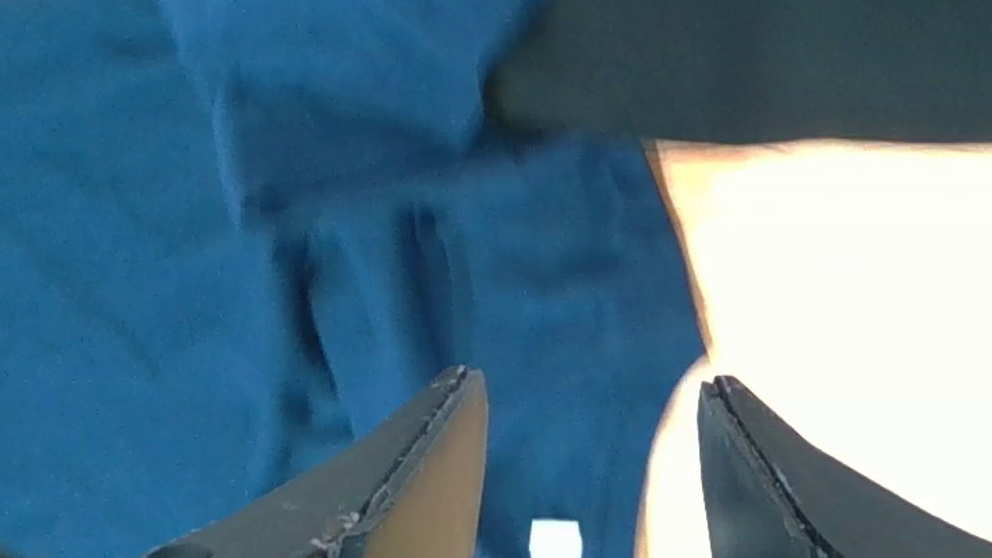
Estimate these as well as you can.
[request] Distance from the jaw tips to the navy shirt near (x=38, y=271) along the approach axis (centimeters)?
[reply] The approach-axis offset between the TCP and the navy shirt near (x=38, y=271) is 16.1 cm.
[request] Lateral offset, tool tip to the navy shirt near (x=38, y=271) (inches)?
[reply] To be in line with the navy shirt near (x=38, y=271), the fingertips should slide 9.3 in to the left.
